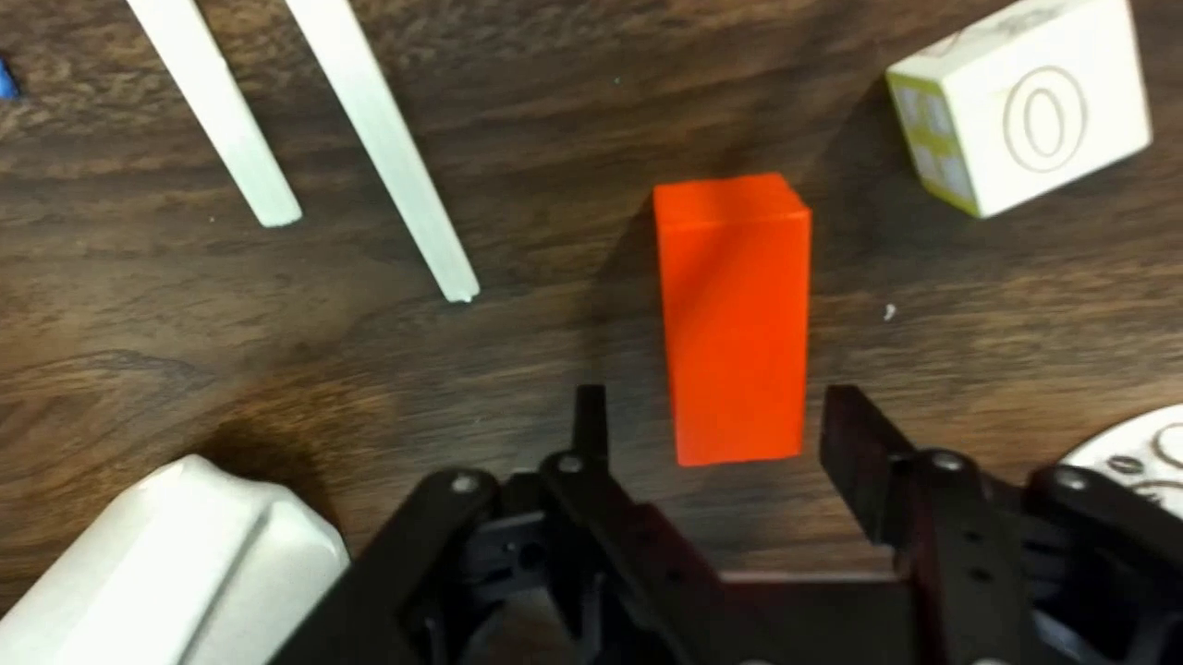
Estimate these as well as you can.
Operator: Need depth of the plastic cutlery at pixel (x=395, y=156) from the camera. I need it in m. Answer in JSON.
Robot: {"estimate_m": 0.152}
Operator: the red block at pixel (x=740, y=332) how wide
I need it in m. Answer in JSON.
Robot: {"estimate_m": 0.029}
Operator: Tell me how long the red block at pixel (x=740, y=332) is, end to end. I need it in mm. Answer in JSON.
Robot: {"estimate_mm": 63}
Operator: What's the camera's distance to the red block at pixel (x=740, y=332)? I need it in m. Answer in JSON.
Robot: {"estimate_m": 0.136}
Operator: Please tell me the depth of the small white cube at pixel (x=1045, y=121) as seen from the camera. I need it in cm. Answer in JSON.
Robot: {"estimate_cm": 12.0}
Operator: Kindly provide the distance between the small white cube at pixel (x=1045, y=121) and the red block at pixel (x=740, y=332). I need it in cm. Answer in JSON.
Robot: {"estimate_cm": 6.5}
